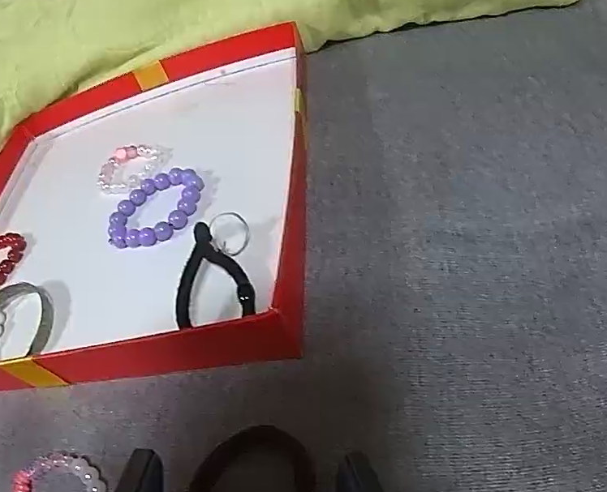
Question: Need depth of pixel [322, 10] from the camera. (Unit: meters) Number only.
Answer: 0.341

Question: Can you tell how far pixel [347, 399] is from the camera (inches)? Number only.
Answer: 6.8

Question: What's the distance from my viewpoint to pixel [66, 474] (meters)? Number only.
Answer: 0.176

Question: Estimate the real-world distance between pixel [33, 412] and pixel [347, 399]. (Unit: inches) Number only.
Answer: 6.0

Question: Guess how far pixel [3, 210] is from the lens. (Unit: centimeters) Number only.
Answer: 35.1

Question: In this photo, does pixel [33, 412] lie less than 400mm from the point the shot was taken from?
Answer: Yes

